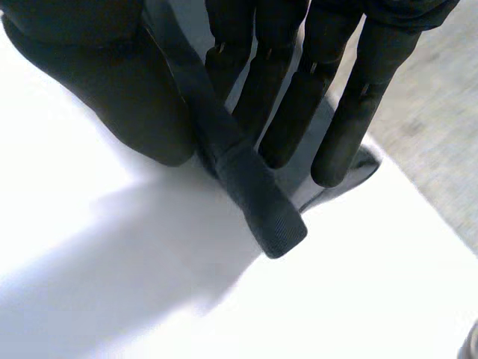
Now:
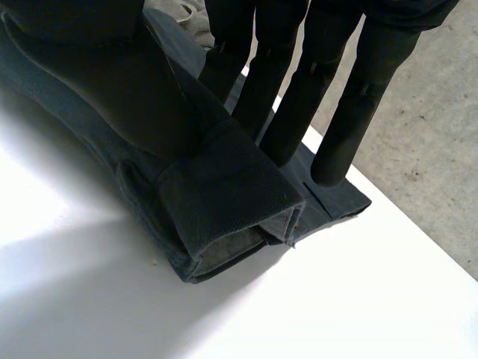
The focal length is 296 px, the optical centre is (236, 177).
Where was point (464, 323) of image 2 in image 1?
[428, 292]
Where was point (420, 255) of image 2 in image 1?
[401, 216]
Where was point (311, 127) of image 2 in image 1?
hidden
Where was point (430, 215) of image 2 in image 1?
[427, 173]
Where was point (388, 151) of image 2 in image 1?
[390, 97]
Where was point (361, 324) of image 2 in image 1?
[278, 299]
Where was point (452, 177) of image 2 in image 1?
[459, 131]
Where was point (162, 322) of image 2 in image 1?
out of view
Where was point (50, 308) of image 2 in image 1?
out of view
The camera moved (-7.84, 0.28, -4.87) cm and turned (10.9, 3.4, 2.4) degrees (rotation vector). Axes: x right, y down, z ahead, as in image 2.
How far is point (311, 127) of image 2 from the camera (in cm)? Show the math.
In image 1: hidden, so can't triangulate
Depth by eye ≈ 72.0 cm
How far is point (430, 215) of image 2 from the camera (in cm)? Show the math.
In image 1: (427, 173)
Lens distortion: small
With the camera's turn undone = (427, 173) rotated by (-10.9, -3.4, -2.4) degrees = (406, 221)
Parallax in x = 406 - 430 = -24 px
Pixels from centre = 406 - 236 = 170 px
Depth = (focal length × move right - pixels from centre × move ahead) / parallax = (296 × (-7.84) - 170 × (-4.87)) / (-24) = (-2320.64 - (-827.9)) / (-24) = -1492.74 / (-24) = 62.2 cm
